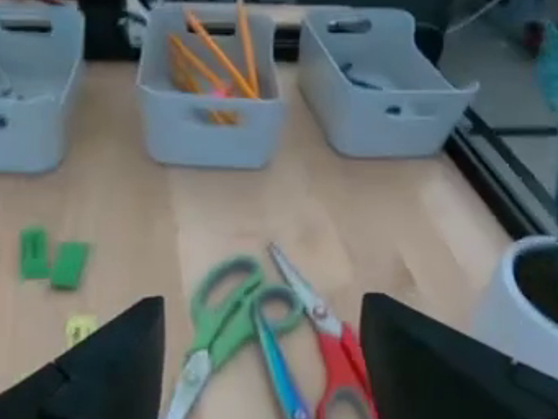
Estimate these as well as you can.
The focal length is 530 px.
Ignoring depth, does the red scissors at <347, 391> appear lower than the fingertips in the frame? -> Yes.
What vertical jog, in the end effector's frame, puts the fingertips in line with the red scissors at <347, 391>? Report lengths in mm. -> It's 169 mm down.
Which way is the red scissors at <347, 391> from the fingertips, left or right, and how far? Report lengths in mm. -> Just about 80 mm right.
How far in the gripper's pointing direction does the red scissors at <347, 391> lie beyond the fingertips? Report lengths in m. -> It's 0.192 m.
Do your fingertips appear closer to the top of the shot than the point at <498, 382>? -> Yes.
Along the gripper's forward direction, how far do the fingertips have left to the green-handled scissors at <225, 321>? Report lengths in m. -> Something like 0.234 m.
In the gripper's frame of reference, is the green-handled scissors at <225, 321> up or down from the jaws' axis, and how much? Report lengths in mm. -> It's 141 mm down.
